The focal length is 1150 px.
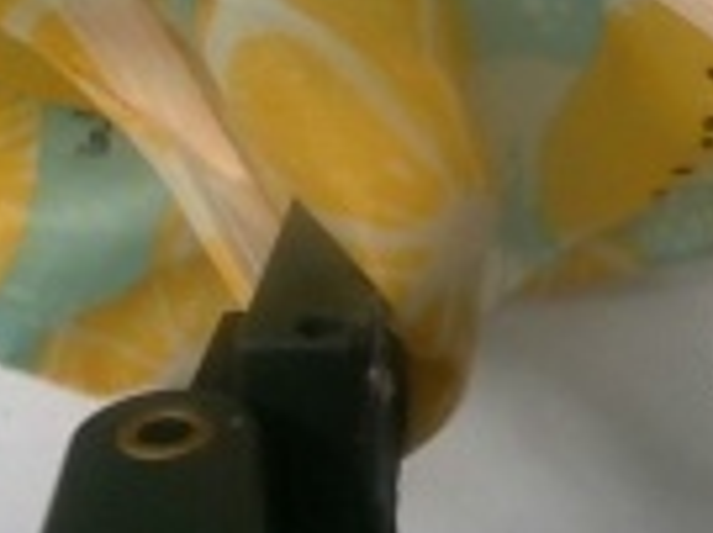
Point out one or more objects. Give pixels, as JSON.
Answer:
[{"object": "orange-patterned cloth", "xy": [213, 13]}]

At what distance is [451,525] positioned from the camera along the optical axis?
176 millimetres

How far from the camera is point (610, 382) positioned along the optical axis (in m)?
0.182

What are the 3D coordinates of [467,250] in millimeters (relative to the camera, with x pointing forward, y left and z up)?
(94, -9, 1)

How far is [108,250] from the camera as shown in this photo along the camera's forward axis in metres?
0.140

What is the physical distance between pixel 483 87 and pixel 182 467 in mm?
70

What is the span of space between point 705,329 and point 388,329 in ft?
0.361

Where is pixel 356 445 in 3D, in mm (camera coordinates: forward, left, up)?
(78, 0, -12)

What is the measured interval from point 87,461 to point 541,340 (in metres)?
0.125

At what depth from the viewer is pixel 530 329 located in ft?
0.614

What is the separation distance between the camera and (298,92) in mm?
91

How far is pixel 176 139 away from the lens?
120 millimetres

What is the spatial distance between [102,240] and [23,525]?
67 mm

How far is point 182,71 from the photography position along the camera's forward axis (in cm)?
11.4

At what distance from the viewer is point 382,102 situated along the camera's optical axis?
3.60 inches
